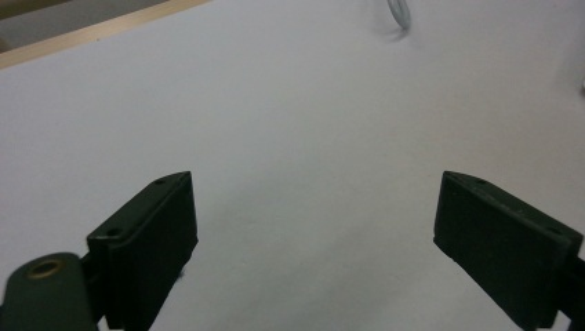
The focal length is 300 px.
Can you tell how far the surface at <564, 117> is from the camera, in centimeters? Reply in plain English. The camera sees the surface at <564, 117> at a depth of 23.6 centimeters.
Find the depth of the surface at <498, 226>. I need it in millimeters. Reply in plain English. From the lens, the surface at <498, 226> is about 79 millimeters away.
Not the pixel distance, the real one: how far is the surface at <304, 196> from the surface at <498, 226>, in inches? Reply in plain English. The estimated distance from the surface at <498, 226> to the surface at <304, 196> is 5.2 inches.
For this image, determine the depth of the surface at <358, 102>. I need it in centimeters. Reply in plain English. The range from the camera to the surface at <358, 102> is 26.2 centimeters.
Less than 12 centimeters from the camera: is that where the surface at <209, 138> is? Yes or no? no
